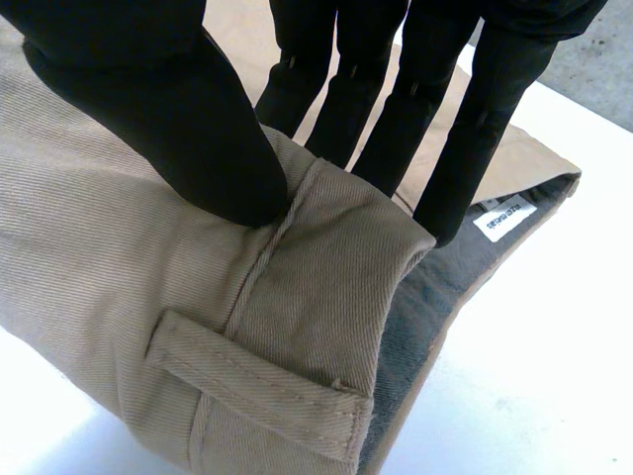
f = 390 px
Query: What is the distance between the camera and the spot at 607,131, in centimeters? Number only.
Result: 51.6
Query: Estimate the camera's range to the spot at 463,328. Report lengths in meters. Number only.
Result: 0.173
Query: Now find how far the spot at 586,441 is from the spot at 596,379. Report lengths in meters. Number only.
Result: 0.034
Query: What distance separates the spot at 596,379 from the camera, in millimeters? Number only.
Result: 175
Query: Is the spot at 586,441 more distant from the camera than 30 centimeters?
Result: nope
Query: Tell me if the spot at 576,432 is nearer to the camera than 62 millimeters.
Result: nope
